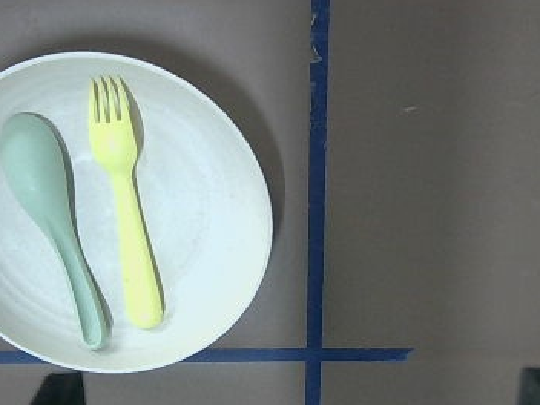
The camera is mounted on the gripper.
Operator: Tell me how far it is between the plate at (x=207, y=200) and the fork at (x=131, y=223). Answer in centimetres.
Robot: 4.7 centimeters
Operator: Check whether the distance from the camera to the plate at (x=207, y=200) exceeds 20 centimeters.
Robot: yes
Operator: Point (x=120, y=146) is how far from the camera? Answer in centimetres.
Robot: 39.7 centimeters
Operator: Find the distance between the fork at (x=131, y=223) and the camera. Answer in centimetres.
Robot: 42.0 centimeters
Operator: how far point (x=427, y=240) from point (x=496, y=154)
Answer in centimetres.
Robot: 6.5 centimeters
